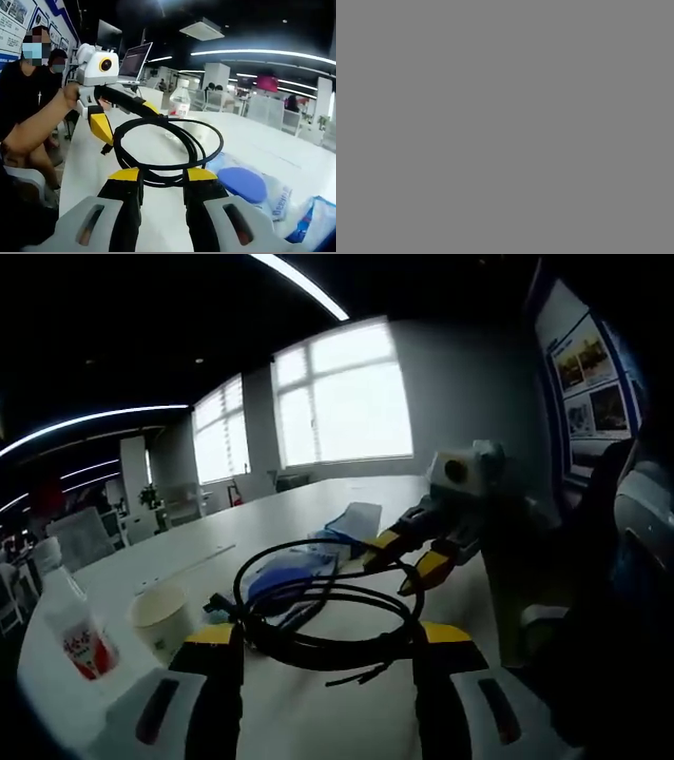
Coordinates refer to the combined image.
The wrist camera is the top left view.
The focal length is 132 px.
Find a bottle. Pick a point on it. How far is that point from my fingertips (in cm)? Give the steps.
Where the fingertips would meet: at (172, 162), depth ≈ 12.8 cm
Bottle: at (179, 102), depth ≈ 36.6 cm
Ahead = object depth − fingertip depth = 36.6 − 12.8 = 23.8 cm
Right of the fingertips ≈ 3.9 cm
Down from the fingertips ≈ -7.4 cm
Straight-line distance = √(ahead² + right² + down²) = √(23.8² + 3.9² + (-7.4)²) = 25.2 cm
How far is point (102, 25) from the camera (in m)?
1.274
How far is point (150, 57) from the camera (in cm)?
546.8
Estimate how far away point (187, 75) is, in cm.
548.2
